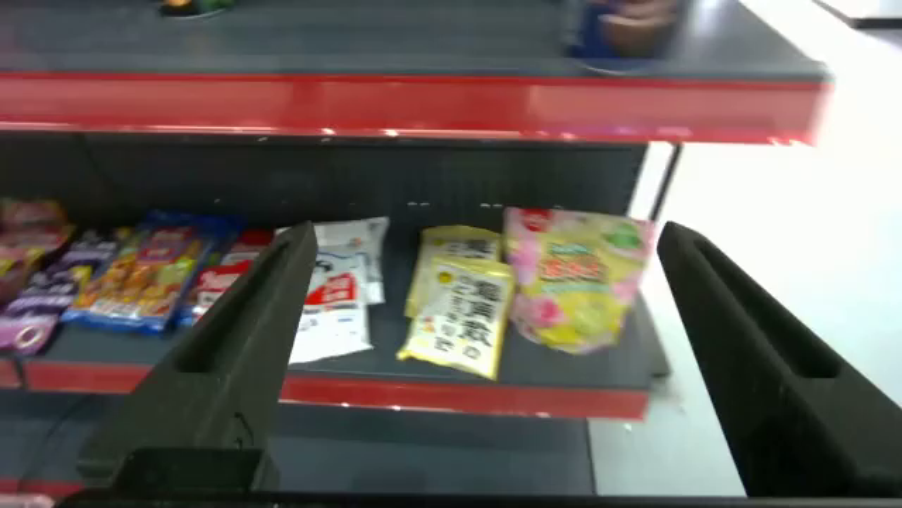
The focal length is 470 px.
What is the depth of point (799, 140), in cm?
32.1
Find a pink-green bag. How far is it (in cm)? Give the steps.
Pixel: (578, 275)
Endpoints: (514, 276), (638, 289)
Size in the image = sqrt((638 - 514)^2 + (289 - 276)^2) = 125 px
Actual size ≈ 15.5 cm
Depth = focal length * actual size / size in the image = 470 * 15.5 / 125 = 58.3 cm
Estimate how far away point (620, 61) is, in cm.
30.2
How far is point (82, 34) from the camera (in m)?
0.383
